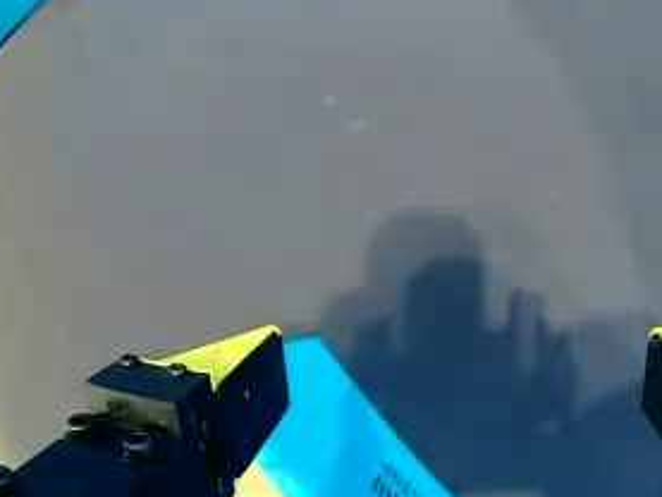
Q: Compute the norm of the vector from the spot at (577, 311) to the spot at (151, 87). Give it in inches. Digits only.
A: 13.4
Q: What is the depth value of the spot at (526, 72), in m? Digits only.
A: 0.296
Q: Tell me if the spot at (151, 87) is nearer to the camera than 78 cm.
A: Yes.
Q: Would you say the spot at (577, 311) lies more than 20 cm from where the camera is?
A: Yes.
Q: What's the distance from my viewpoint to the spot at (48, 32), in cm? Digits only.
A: 40.3
